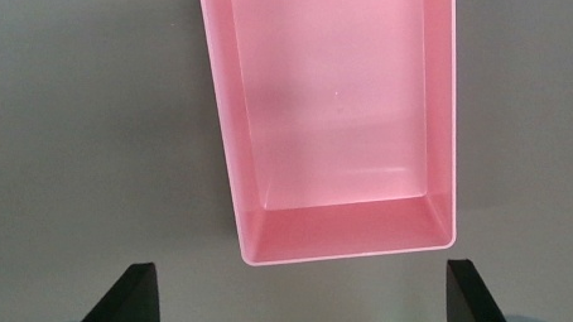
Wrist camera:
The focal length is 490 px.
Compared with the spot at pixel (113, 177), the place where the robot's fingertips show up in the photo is lower.
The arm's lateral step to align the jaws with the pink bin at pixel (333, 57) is 0.5 inches to the right.
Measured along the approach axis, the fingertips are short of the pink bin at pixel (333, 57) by 16.5 inches.
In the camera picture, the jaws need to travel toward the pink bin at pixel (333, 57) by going up.
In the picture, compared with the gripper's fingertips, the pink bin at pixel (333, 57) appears higher.
